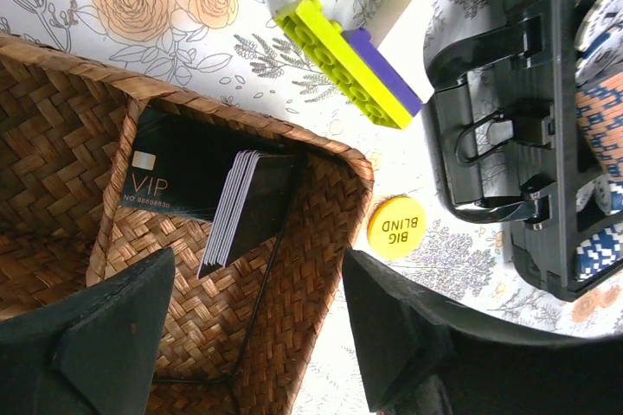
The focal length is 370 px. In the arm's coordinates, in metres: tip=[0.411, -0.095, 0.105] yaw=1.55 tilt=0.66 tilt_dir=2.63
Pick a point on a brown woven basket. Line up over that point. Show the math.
Brown woven basket: at (16, 131)
Spot straight below the gripper: (241, 237)
Gap right in the picture: about -0.097 m
Gap up in the picture: about 0.046 m
Picture right, in the arm's axes = (cos(yaw), sin(yaw)) = (cos(1.55), sin(1.55)) = (0.021, 1.000)
Picture up, in the arm's axes = (-sin(yaw), cos(yaw)) = (-1.000, 0.021)
Move = gap right * picture right + gap up * picture up = -0.097 * (0.021, 1.000) + 0.046 * (-1.000, 0.021) = (-0.048, -0.096) m
Goal = tip + move = (0.411, -0.095) + (-0.048, -0.096) = (0.363, -0.191) m
Length of the move = sqrt((-0.048)^2 + (-0.096)^2) = 0.107 m
Lined up before moving (within 0.02 m)? 0.107 >= 0.02, so no
